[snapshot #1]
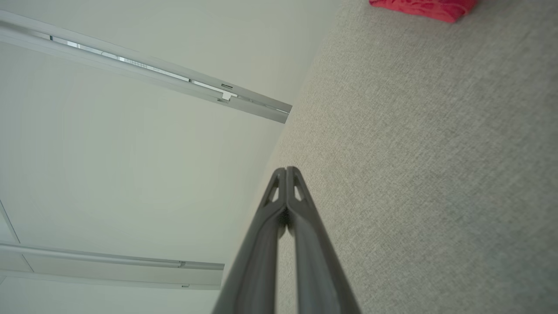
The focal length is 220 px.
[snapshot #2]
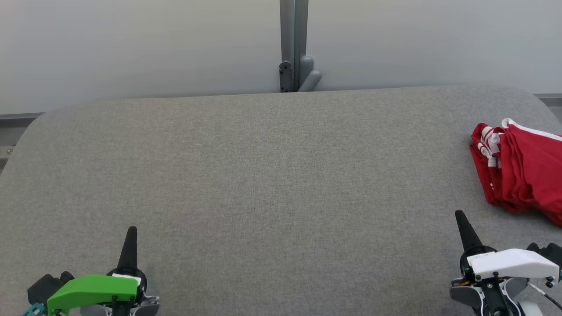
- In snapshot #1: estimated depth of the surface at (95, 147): 0.735m.
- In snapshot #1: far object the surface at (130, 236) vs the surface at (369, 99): The surface at (130, 236).
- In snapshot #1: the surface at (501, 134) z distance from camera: 0.107m.
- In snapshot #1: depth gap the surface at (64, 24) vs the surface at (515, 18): 0.418m.
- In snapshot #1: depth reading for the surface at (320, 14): 0.615m.
